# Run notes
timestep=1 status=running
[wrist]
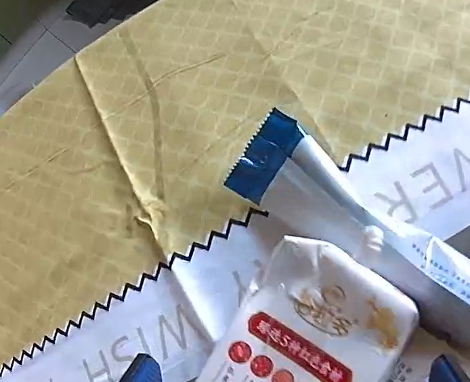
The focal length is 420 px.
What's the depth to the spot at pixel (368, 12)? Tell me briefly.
Around 20.0cm.
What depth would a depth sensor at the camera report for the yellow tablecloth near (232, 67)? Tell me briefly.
Its depth is about 21.0cm.
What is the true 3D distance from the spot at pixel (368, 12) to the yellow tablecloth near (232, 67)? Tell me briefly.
Around 7.8cm, point to point.
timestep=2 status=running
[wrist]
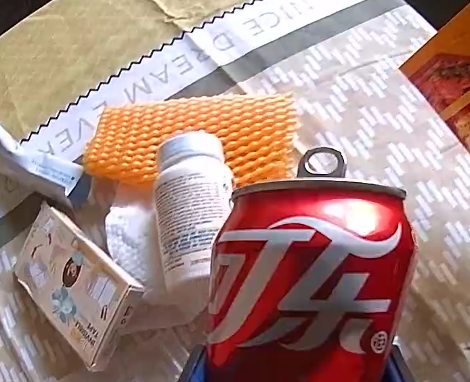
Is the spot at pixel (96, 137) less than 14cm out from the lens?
no
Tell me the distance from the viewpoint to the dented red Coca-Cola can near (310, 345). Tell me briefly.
Approximately 9.1cm.
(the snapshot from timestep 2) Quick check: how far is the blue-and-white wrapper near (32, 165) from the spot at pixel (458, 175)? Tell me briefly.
It's about 30.7cm.
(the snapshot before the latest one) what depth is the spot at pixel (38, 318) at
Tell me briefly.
I'd say 20.0cm.
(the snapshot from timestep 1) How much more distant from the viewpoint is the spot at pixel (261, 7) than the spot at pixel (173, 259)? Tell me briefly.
by 3.4cm
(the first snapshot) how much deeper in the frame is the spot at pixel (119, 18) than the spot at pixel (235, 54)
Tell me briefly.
My estimate is 110.3cm.
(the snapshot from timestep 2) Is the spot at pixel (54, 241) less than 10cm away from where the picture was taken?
no
